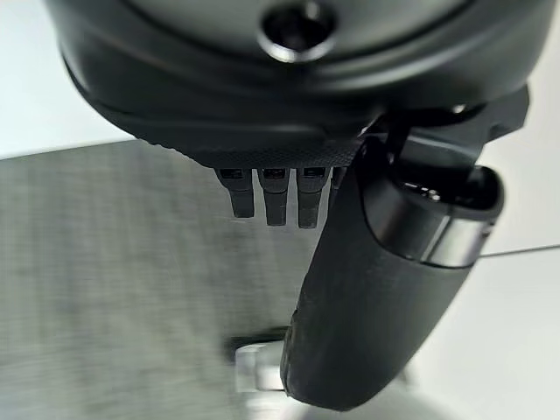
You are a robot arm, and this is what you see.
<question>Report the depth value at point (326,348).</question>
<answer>I'd estimate 76 mm.</answer>
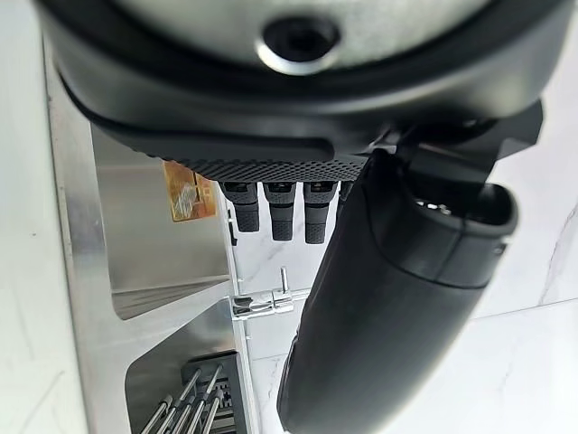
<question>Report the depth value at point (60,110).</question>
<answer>I'd estimate 112 mm.</answer>
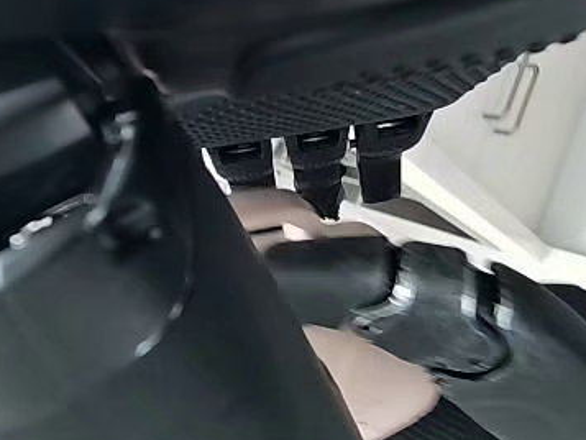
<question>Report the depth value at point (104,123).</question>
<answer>I'd estimate 61 mm.</answer>
